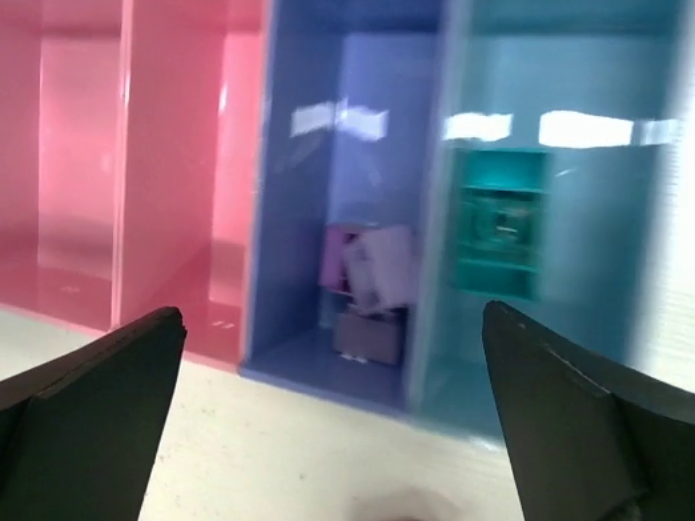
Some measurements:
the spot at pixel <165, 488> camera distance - 353 mm
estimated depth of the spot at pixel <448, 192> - 198 mm
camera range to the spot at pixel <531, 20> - 217 mm
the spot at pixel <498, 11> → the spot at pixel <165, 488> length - 343 mm
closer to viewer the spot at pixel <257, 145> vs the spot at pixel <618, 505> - the spot at pixel <618, 505>
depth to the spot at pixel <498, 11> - 212 mm
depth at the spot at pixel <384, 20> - 240 mm
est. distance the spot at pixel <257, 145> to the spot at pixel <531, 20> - 127 mm
